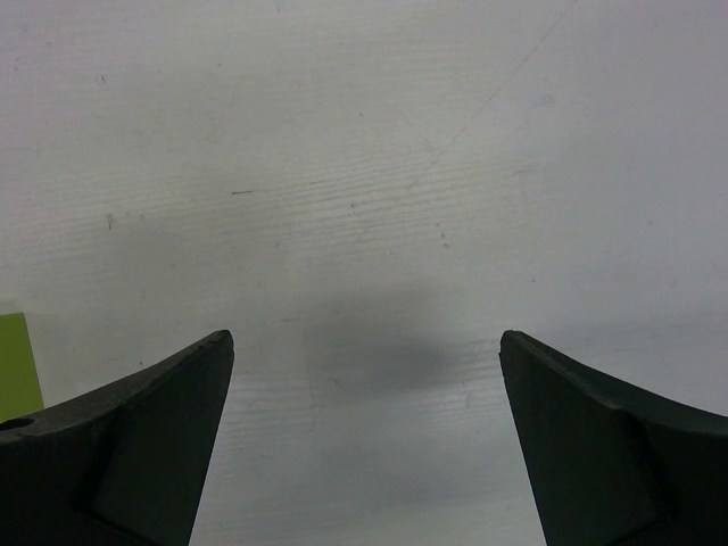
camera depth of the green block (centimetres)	19
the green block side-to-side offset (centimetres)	15 left
